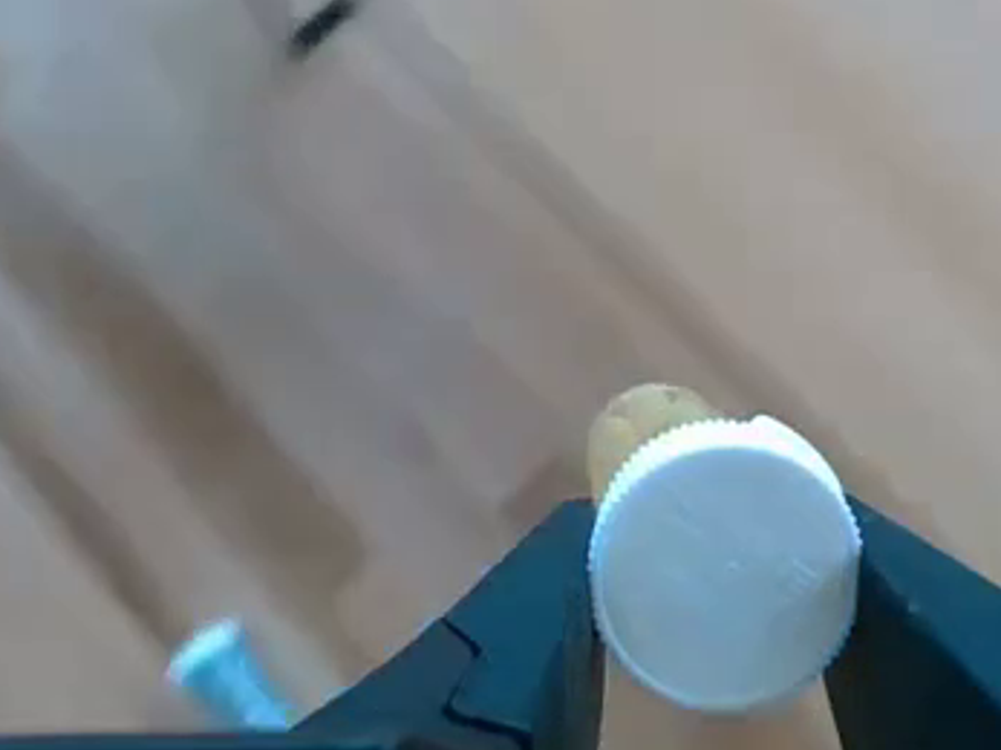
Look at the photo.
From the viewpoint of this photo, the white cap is 0.085 m away.
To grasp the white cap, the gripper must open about 0.025 m.
